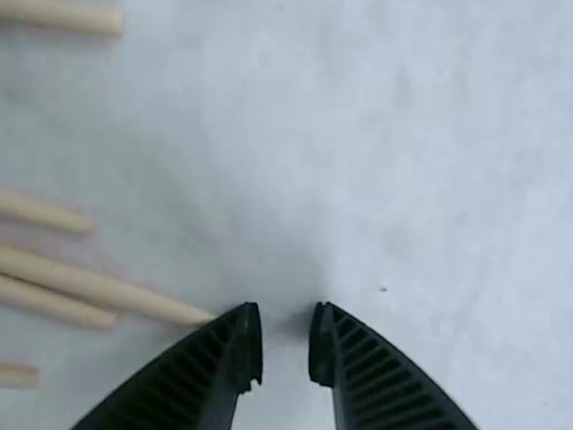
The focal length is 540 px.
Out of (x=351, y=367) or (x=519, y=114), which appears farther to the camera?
(x=519, y=114)

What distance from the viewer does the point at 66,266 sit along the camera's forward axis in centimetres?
13.4

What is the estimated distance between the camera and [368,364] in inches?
4.13

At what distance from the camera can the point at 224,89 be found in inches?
5.33

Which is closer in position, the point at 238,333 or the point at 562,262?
the point at 238,333

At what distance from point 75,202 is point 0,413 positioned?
59mm

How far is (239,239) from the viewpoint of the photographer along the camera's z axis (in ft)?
0.471

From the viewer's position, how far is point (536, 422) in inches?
6.83

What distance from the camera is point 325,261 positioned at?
0.149m

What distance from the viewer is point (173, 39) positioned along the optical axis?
0.431 ft

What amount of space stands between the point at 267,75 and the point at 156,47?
2.7cm

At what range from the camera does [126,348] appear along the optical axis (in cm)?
14.1

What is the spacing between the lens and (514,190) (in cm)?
15.4

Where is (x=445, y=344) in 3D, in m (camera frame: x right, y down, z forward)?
(0.048, 0.039, 0.161)

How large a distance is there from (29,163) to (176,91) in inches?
1.52

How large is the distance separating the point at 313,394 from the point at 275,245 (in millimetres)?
48

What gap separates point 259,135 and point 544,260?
0.092 metres

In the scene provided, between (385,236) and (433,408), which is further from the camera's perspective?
(385,236)

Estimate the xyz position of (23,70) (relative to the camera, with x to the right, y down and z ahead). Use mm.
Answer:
(-60, -33, 127)

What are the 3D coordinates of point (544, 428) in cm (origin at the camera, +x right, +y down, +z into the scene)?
(8.4, 7.0, 17.5)

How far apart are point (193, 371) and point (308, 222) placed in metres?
0.056
